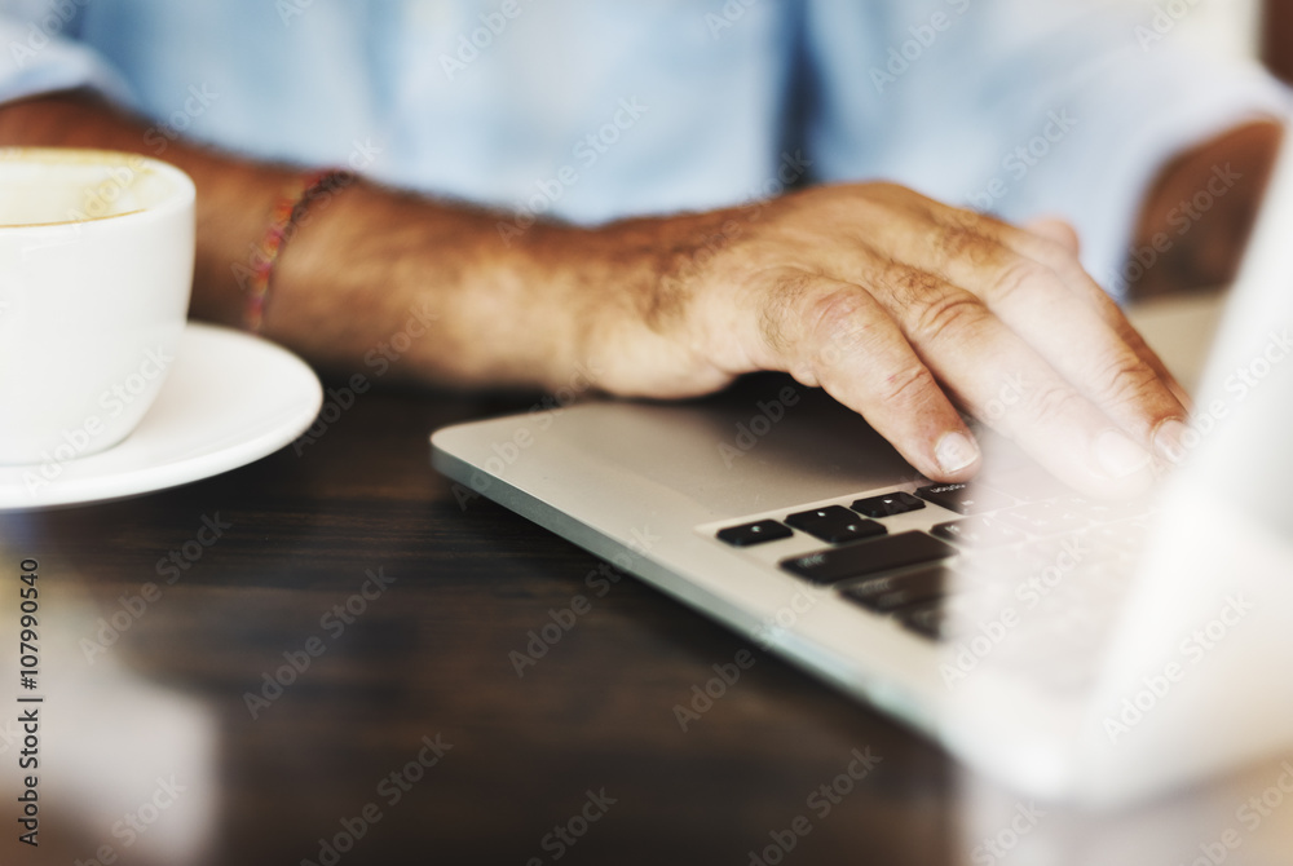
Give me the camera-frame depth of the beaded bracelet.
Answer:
roughly 574 mm
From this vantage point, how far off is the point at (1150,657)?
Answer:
roughly 336 mm
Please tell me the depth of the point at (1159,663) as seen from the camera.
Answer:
roughly 335 mm
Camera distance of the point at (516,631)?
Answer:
roughly 375 mm
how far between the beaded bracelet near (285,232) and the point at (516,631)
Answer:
roughly 247 mm
